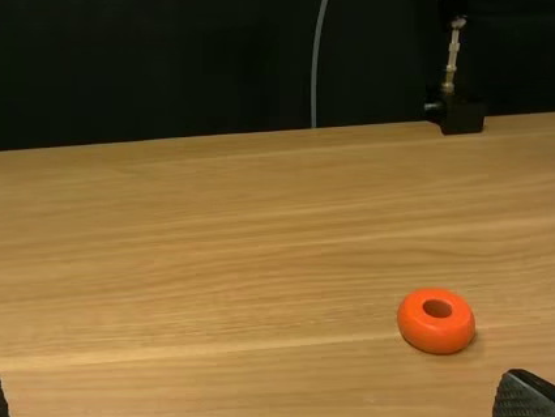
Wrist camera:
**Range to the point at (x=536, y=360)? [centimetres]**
29.5 cm or so.

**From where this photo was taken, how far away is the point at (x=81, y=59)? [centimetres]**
It's roughly 63.9 cm from the lens.

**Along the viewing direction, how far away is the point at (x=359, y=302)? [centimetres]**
It's about 34.1 cm away.

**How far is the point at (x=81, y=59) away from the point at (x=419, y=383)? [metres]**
Roughly 0.564 m in a straight line.

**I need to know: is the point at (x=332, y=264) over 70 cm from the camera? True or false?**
False.

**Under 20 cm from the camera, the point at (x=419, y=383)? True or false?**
False.

